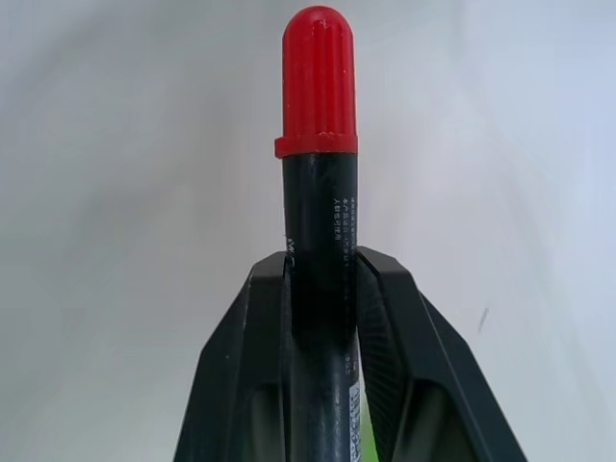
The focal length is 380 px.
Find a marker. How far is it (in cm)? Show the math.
Location: (318, 144)
Edges: (286, 234), (355, 234)
Size in the image = 355 - 286 = 69 px
True size ≈ 1.6 cm
Distance = focal length × true size / size in the image = 380 × 1.6 / 69 = 8.8 cm
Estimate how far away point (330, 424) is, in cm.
8.9
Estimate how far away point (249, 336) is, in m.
0.07
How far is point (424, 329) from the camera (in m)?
0.06
